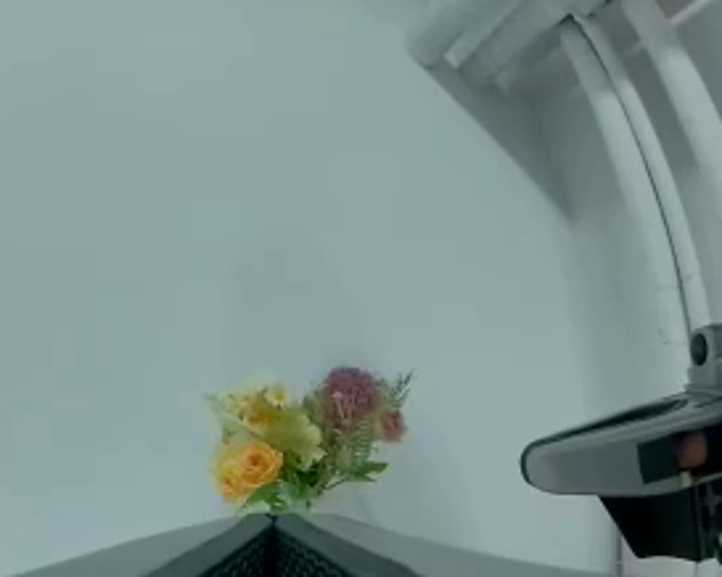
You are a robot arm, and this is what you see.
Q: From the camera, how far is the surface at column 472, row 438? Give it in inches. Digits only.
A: 32.1
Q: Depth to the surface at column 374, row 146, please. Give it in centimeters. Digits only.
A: 90.9
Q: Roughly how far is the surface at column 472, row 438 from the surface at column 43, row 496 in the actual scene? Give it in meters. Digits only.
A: 0.792
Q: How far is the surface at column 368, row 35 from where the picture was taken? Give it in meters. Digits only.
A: 1.049
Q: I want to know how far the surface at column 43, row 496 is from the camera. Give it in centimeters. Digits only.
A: 40.2
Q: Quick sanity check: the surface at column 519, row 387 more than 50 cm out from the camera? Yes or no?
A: Yes.
